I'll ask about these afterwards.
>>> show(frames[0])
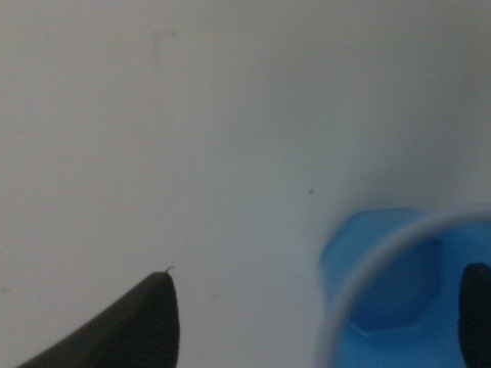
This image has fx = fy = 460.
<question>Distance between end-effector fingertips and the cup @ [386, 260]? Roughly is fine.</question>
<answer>The fingertips are 6 centimetres from the cup @ [386, 260].</answer>
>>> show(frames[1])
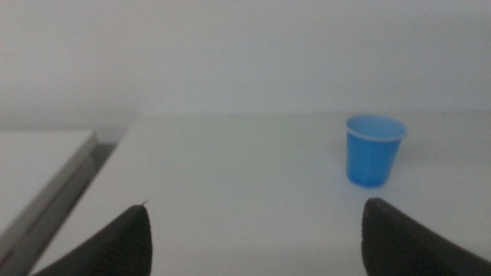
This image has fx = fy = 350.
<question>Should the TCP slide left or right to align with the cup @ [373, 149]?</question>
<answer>Confirmed: right.</answer>
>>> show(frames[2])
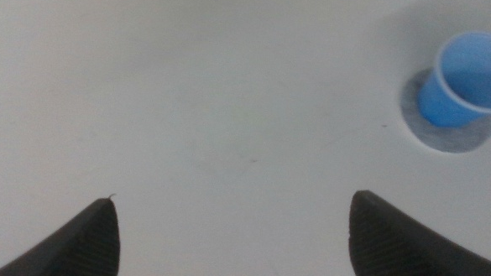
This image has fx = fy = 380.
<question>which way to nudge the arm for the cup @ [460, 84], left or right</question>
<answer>Right for the cup @ [460, 84].</answer>
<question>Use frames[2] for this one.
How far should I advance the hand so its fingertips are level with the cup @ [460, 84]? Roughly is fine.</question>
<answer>About 25 centimetres.</answer>
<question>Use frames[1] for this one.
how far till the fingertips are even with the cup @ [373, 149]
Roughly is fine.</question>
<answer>28 centimetres or so.</answer>
